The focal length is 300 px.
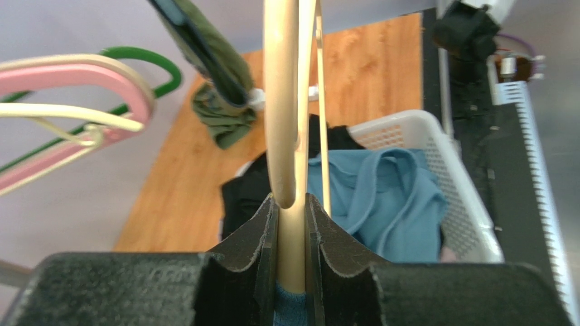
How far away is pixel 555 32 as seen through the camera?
54.0cm

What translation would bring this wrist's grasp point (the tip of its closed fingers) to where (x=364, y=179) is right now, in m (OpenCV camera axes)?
(0.092, -0.001, 0.229)

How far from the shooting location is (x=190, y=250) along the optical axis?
2.050 ft

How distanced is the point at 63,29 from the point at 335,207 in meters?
0.718

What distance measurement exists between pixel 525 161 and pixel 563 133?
74mm

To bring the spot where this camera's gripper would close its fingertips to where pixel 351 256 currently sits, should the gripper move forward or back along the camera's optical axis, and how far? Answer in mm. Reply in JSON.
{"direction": "back", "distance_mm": 74}

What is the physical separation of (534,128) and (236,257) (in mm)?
567

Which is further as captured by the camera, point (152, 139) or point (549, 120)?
point (152, 139)

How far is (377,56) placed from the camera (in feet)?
2.291

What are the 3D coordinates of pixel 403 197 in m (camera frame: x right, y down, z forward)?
(0.140, 0.040, 0.375)

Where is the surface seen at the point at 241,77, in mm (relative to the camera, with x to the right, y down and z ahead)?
(-106, -180, 596)

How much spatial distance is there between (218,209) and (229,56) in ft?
1.059

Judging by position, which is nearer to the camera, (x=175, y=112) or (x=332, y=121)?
(x=332, y=121)

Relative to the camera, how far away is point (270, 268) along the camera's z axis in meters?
0.081

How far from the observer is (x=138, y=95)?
0.260m

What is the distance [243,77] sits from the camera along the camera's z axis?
0.598 meters

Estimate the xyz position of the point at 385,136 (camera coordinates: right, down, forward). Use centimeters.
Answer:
(15.1, -4.8, 48.4)

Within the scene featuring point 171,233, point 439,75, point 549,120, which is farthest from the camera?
point 171,233

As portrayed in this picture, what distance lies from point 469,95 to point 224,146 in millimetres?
543

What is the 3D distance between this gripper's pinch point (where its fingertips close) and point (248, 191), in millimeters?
292

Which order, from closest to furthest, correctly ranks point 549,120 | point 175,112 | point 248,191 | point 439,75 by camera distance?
point 248,191
point 549,120
point 439,75
point 175,112

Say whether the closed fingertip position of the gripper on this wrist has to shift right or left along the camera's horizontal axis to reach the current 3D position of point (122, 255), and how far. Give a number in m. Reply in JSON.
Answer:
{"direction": "left", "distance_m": 0.019}

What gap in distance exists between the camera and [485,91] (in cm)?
52.6

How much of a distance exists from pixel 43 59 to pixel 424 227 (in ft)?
1.369

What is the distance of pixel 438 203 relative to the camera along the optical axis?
0.378 metres

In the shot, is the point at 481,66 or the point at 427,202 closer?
the point at 427,202

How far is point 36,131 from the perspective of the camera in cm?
59.6
